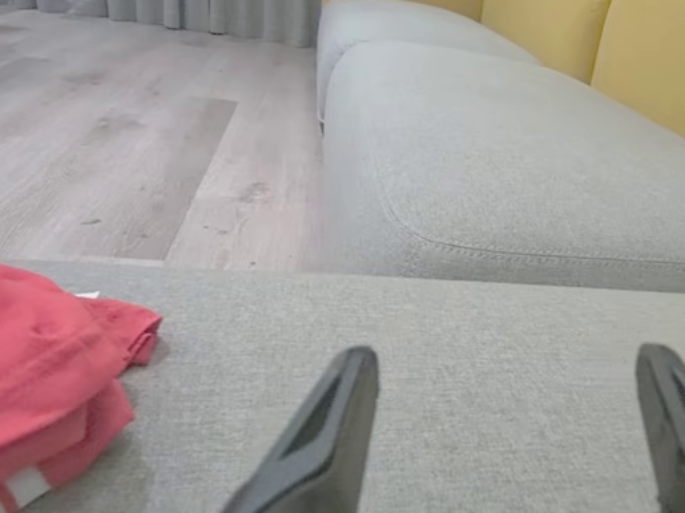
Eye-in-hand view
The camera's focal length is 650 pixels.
Q: Guess how far the surface at x=628, y=52 is from the lens.
(A) 0.40 m
(B) 0.60 m
(C) 0.91 m
(D) 1.36 m
A: D
Q: From where the camera sits, does the surface at x=44, y=211 lie nearer than the surface at x=252, y=298?
(A) Yes
(B) No
A: B
Q: What's the z-distance of the surface at x=283, y=303 from the camera?
(A) 0.53 m
(B) 0.22 m
(C) 0.34 m
(D) 0.83 m
A: C
Q: The surface at x=435, y=477 is how far from the camera?
(A) 0.05 m
(B) 0.10 m
(C) 0.22 m
A: C
Q: What's the distance to the surface at x=117, y=193 from the camera position?
(A) 0.71 m
(B) 0.34 m
(C) 1.49 m
(D) 3.11 m
A: C
Q: For the log: distance between the surface at x=435, y=477 and the surface at x=628, y=52?
(A) 2.85 m
(B) 1.39 m
A: B
Q: What's the as-the-crow-flies distance from the surface at x=117, y=193 to the surface at x=252, y=298?
(A) 1.22 m
(B) 0.56 m
A: A
Q: how about the surface at x=256, y=242, is it farther than 1 m from the camera
(A) Yes
(B) No
A: A
